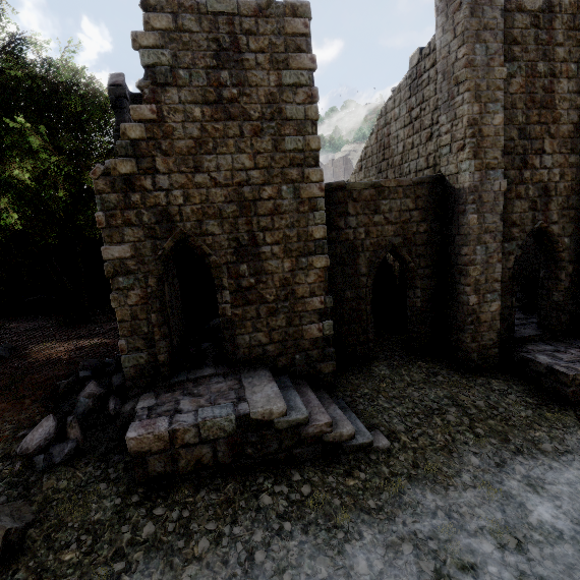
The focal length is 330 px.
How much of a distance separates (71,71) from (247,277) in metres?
7.07

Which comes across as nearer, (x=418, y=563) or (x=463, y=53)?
(x=418, y=563)

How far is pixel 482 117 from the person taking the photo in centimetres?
1011

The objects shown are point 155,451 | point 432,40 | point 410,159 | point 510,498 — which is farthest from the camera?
point 410,159

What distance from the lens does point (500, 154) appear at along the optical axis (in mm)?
10466

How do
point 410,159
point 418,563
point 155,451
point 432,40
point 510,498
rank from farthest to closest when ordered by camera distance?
point 410,159
point 432,40
point 510,498
point 155,451
point 418,563

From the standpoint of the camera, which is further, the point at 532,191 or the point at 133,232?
the point at 532,191

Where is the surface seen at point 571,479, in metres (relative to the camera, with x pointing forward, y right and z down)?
(7.90, 6.44, 4.34)

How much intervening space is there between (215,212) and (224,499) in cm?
674

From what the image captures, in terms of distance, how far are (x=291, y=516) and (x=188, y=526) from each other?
6.58 ft

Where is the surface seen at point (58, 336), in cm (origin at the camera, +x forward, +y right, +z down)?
(1425, -1042, 206)

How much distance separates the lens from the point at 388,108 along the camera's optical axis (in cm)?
1441

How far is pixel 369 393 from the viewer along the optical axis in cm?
1036

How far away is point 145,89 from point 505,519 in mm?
12472

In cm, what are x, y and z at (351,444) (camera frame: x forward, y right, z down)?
(810, 148, 373)

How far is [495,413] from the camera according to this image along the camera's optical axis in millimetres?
9713

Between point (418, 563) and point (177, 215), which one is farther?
point (177, 215)

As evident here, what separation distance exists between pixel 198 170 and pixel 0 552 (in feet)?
28.0

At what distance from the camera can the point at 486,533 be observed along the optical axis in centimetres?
664

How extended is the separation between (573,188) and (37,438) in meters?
17.9

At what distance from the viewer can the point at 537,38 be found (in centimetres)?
1050

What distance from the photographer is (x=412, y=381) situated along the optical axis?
11.0 m

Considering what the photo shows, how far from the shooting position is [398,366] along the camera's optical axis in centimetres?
1177
